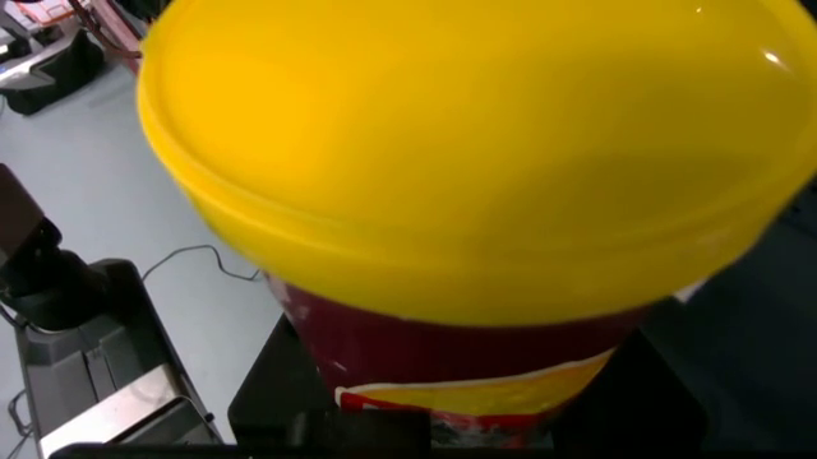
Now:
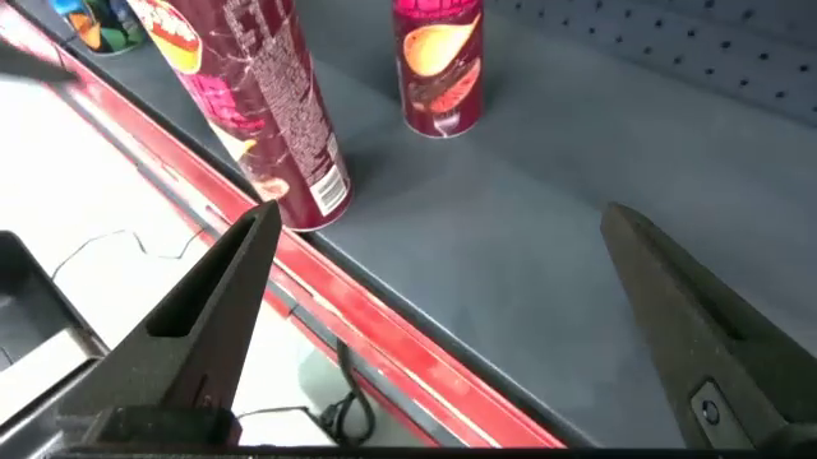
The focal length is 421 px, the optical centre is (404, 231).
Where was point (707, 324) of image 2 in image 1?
on the gripper
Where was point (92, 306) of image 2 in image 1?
[170, 313]
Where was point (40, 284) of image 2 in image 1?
[146, 318]
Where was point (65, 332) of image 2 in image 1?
[161, 368]
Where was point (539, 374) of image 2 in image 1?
out of view
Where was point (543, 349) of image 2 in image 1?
out of view
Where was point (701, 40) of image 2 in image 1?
out of view
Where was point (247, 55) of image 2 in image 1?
moved
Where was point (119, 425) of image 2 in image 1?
on the gripper
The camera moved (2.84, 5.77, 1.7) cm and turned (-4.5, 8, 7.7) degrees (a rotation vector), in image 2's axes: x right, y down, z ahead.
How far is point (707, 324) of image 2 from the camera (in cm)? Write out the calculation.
Match in image 1: it moves with the camera, so can't triangulate
Estimated depth ≈ 7.7 cm
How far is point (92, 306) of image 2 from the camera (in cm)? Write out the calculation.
Match in image 1: (170, 313)
Lens distortion: small
With the camera's turn undone = (170, 313) rotated by (4.5, -8, -7.7) degrees = (103, 322)
Shift in y = 322 − 306 = 16 px
Pixels from centre = 322 − 231 = 91 px
Depth = (focal length × move down − pixels from centre × move ahead) ÷ shift = (421 × 5.77 − 91 × 1.7) ÷ 16 = (2429.17 − 154.7) ÷ 16 = 2274.47 ÷ 16 = 142.2 cm
